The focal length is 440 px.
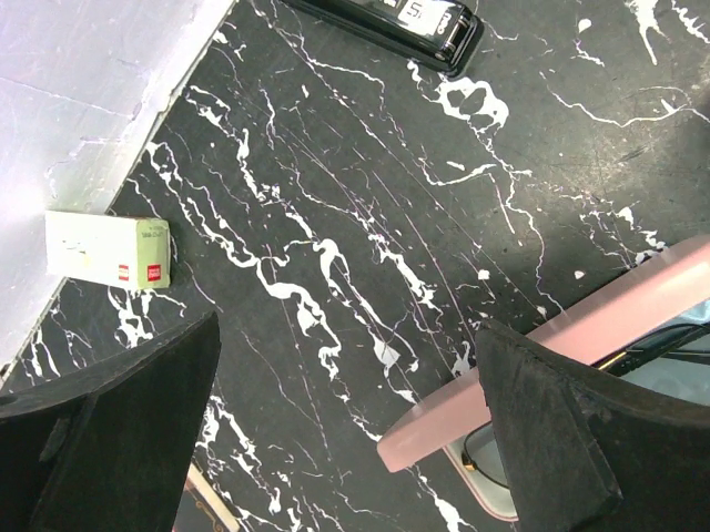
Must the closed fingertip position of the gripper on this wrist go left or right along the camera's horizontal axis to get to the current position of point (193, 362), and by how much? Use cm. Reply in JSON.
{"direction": "left", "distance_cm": 4.3}

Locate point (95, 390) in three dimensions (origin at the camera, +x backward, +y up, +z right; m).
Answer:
(-0.081, -0.023, -0.047)

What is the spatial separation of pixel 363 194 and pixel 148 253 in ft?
0.583

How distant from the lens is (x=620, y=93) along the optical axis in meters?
0.212

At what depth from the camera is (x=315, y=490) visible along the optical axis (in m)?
0.316

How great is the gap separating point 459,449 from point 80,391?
0.228 meters

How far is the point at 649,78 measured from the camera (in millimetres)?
207

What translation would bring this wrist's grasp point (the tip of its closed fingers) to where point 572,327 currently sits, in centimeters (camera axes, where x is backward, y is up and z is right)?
(-0.7, -0.2, 8.4)

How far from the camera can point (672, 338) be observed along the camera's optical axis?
0.211m

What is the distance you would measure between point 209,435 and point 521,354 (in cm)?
31.8

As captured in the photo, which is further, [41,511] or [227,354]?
[227,354]

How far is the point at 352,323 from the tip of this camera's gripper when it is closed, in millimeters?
141

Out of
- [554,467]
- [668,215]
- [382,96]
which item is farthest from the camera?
[382,96]

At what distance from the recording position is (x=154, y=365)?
10.1cm

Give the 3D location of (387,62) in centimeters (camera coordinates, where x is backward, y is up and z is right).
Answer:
(-26.3, 12.5, 2.5)

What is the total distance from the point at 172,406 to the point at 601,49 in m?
0.247

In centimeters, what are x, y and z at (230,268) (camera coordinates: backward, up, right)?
(-33.1, 0.0, -8.9)

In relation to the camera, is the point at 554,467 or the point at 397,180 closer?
the point at 554,467

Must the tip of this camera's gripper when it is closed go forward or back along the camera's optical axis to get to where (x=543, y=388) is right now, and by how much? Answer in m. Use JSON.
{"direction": "back", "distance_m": 0.055}

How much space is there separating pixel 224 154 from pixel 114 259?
4.73 inches

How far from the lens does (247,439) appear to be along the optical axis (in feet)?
1.113

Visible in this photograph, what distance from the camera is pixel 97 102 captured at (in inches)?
12.67

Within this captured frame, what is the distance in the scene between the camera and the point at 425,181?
10.21 inches

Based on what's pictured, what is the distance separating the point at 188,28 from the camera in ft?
1.044

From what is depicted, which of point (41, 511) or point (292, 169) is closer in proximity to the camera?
point (41, 511)

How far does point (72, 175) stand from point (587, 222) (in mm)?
381

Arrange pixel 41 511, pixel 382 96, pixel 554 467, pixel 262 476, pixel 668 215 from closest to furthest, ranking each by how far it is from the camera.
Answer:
pixel 41 511, pixel 554 467, pixel 668 215, pixel 382 96, pixel 262 476
